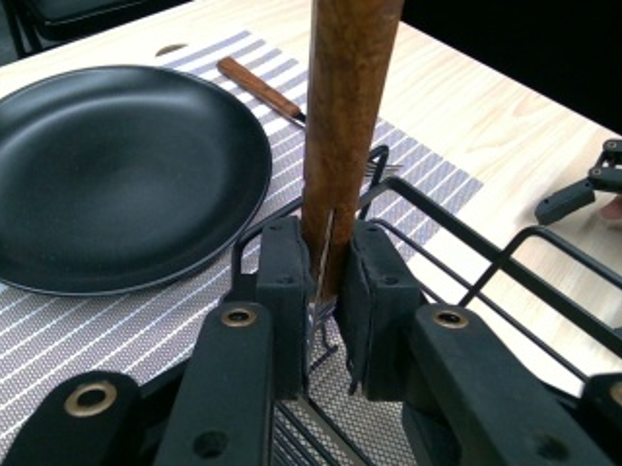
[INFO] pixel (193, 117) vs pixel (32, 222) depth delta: 0.069 m
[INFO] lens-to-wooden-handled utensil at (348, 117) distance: 0.069 m
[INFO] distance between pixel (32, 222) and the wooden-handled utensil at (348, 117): 0.262 m
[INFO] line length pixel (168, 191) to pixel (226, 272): 0.075 m
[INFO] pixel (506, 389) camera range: 0.058 m
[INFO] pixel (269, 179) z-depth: 0.280 m
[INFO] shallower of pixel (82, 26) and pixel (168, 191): Pixel (168, 191)
